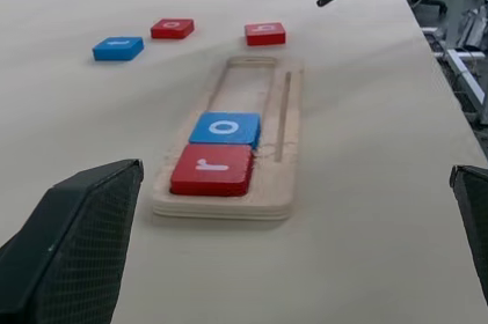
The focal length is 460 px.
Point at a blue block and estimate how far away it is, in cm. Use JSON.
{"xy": [230, 129], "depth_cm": 22.5}
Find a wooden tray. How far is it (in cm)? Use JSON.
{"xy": [253, 83], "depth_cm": 28.9}
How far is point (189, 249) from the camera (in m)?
0.17
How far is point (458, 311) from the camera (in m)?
0.13
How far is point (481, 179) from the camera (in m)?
0.09
